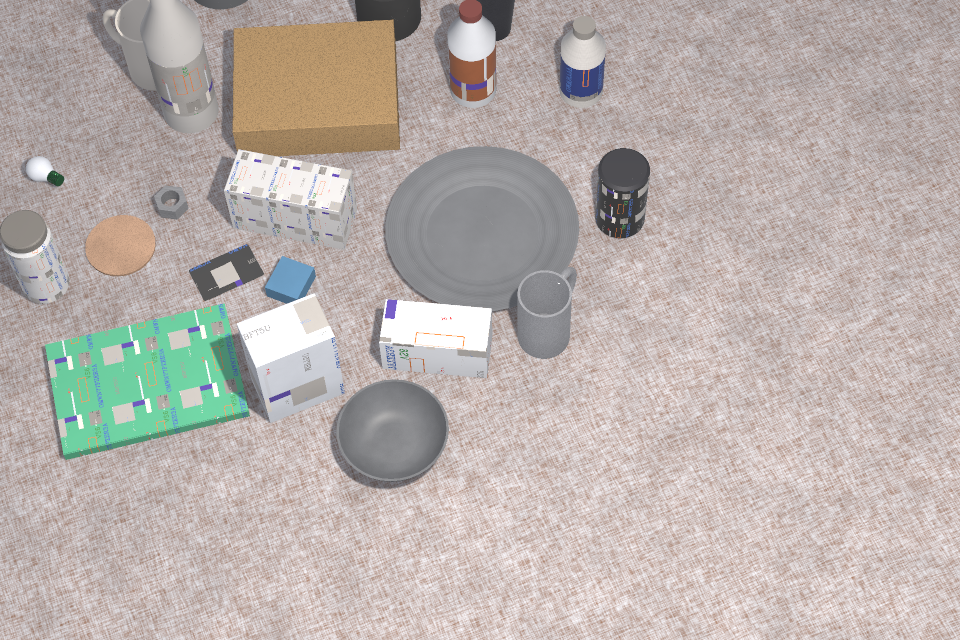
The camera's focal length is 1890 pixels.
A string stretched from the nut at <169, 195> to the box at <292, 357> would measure 0.39 metres.
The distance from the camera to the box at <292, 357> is 2.25 metres.
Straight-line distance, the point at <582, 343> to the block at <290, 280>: 0.39 metres.
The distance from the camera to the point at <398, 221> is 2.49 metres.
